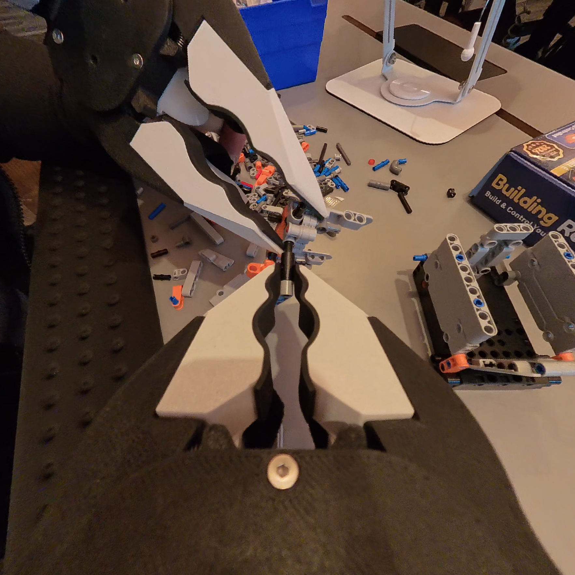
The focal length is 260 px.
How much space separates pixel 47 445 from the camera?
0.545 feet

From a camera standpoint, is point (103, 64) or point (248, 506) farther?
point (103, 64)

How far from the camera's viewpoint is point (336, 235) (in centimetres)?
27.4

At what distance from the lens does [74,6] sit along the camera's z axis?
0.123 meters

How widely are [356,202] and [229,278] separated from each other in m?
0.167

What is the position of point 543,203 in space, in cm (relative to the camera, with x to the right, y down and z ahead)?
(22.2, -7.3, 23.0)

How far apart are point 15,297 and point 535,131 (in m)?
0.648

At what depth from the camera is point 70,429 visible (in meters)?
0.171

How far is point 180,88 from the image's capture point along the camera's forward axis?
0.146 m

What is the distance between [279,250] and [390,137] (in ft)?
1.021

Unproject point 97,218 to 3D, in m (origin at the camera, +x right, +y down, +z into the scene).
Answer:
(-0.196, -0.072, 0.270)

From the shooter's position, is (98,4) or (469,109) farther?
(469,109)

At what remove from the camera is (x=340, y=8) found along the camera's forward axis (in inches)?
24.58

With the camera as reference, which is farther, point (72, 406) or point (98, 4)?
point (72, 406)

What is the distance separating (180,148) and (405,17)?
0.749m

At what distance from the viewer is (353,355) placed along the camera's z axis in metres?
0.079

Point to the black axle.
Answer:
[287, 266]

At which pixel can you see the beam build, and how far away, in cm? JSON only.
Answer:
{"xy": [501, 310], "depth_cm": 19.8}

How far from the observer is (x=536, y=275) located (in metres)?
0.183

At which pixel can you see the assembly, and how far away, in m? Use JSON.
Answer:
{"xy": [307, 230], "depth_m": 0.143}
